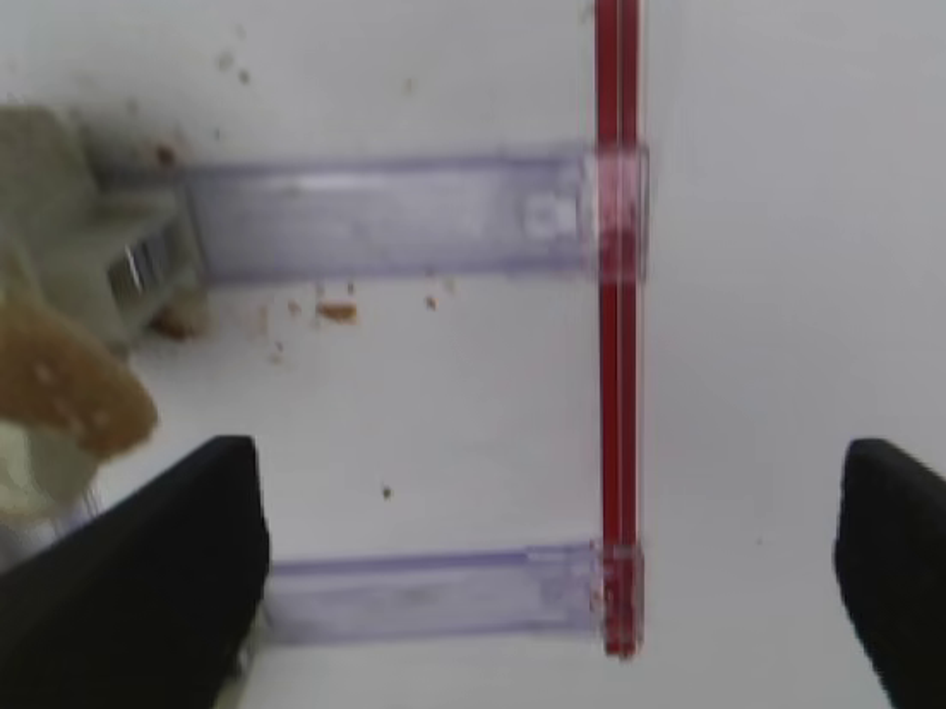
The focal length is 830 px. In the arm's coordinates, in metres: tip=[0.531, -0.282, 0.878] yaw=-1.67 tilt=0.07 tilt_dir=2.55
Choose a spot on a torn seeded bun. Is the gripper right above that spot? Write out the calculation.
Torn seeded bun: pixel (65, 387)
Where the gripper would land: (565, 218)
Gap right in the image ≈ -0.087 m
Gap up in the image ≈ -0.003 m
Image right, in the arm's axes = (cos(yaw), sin(yaw)) = (cos(-1.67), sin(-1.67)) = (-0.099, -0.995)
Image up, in the arm's axes = (-sin(yaw), cos(yaw)) = (0.995, -0.099)
Move = gap right · image right + gap up · image up = -0.087 · (-0.099, -0.995) + (-0.003) · (0.995, -0.099) = (0.006, 0.087) m
New position = tip + move = (0.531, -0.282) + (0.006, 0.087) = (0.537, -0.195) m
Distance to move = √(0.006² + 0.087²) = 0.087 m
Lined up (within 0.02 m)? 0.087 ≥ 0.02, so no
